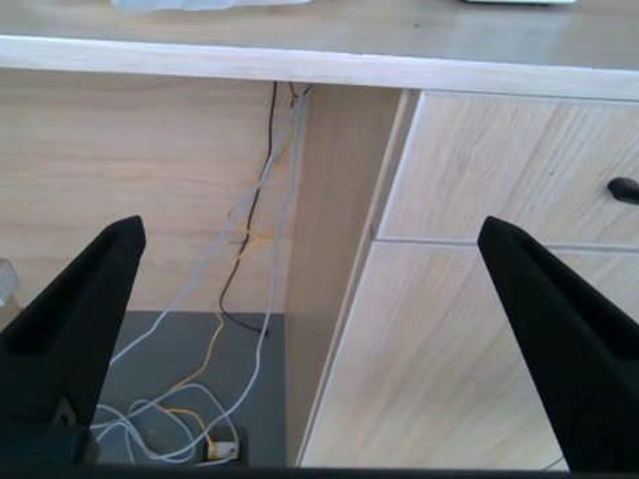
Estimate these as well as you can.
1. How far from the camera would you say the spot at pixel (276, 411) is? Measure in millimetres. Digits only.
1058
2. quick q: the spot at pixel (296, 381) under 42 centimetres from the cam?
No.
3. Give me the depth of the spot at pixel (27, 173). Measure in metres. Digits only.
0.859
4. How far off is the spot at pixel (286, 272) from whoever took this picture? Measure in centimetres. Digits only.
109.9
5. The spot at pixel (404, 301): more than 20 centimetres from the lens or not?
Yes.
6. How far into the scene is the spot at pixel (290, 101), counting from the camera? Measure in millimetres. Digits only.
781
